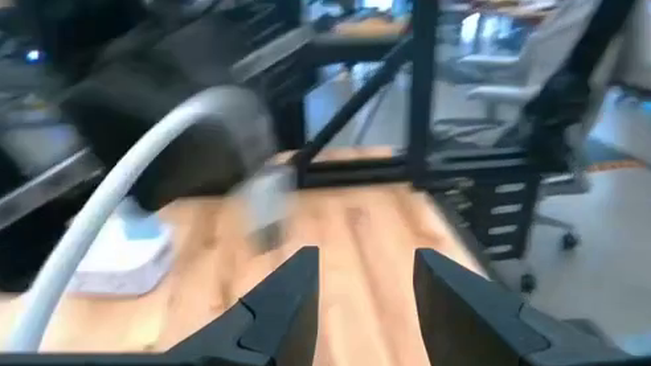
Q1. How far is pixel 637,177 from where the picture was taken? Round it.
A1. 8 ft

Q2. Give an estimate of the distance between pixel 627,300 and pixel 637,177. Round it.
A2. 4 ft

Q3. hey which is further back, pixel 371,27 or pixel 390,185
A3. Pixel 371,27

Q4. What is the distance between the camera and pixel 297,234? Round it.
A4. 2 ft

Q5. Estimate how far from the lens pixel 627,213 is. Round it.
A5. 6 ft

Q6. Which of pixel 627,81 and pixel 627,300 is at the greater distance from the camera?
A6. Pixel 627,300

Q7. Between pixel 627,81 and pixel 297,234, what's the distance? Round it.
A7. 4 ft

